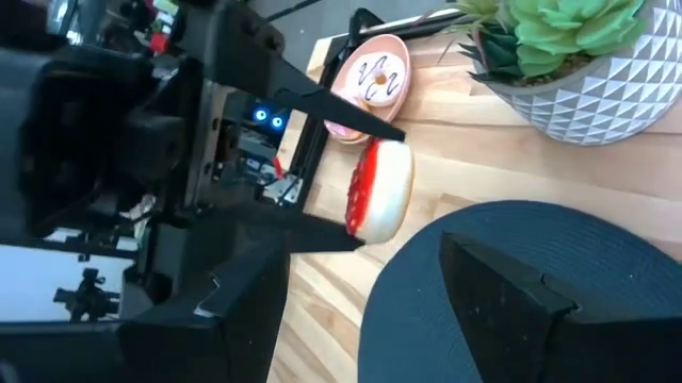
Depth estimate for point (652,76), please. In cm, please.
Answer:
around 24.8 centimeters
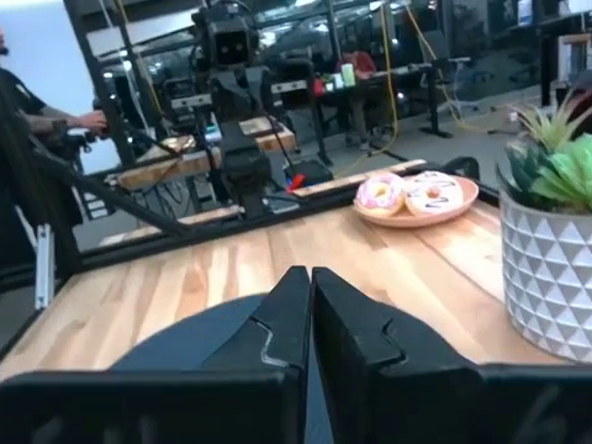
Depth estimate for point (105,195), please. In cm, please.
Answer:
around 70.7 centimeters
